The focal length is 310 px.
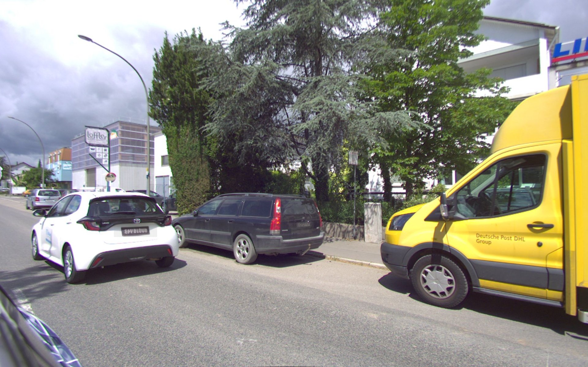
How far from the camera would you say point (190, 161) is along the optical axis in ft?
46.4

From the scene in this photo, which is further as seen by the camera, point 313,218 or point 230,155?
point 230,155

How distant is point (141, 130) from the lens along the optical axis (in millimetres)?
53242

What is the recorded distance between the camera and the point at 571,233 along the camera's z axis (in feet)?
10.5

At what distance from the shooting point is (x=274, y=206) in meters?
6.09

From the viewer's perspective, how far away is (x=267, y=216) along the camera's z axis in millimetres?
6103

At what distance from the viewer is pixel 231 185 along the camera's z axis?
1453 cm

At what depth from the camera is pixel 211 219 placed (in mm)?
7271

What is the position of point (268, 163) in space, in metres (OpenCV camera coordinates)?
(-1.07, -0.92, 15.54)

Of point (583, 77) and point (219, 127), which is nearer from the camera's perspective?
point (583, 77)

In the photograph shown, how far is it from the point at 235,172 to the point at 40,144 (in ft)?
122

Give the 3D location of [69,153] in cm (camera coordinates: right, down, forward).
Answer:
(-5348, -681, 7446)

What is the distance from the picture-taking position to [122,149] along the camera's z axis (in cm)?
4935

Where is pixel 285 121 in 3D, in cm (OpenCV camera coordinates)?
(-12, -187, 967)

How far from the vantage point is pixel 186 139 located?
1407 cm

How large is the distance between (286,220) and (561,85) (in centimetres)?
447

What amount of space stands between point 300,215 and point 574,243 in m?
4.21

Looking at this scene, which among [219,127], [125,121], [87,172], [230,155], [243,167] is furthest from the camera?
[87,172]

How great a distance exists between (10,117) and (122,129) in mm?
14592

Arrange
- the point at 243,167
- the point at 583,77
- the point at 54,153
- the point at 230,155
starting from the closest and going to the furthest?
the point at 583,77
the point at 230,155
the point at 243,167
the point at 54,153

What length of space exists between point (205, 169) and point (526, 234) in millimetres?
11974

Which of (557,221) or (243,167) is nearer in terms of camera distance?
(557,221)

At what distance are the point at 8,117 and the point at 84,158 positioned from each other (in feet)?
83.0
